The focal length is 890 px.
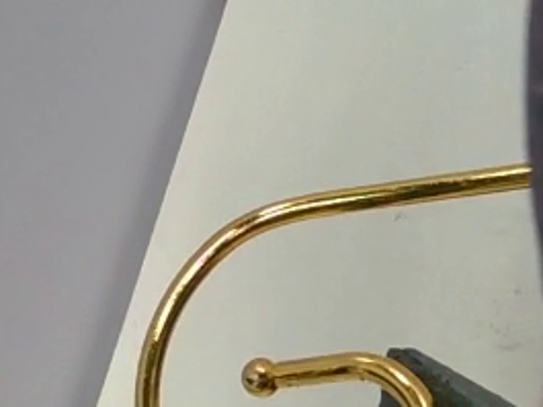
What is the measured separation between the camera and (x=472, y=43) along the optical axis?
1.790 feet

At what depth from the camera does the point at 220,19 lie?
646mm

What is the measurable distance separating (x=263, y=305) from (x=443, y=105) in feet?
0.515

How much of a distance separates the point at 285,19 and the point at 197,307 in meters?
0.207

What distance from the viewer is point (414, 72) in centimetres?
55.5

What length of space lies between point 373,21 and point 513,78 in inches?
4.01

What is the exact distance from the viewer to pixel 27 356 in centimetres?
51.9

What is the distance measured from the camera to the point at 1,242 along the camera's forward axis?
0.492 meters

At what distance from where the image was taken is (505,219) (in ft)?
1.619

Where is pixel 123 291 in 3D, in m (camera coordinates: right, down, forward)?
(-0.099, 0.059, 0.582)

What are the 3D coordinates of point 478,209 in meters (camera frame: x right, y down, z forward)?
(0.110, 0.004, 0.501)

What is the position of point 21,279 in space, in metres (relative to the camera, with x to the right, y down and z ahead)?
(-0.148, 0.045, 0.510)

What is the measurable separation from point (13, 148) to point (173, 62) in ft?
0.532

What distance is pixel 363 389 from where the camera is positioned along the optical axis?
487mm

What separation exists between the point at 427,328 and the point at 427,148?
4.26 inches

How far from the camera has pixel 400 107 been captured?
55.0 cm

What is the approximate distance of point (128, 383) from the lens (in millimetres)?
555
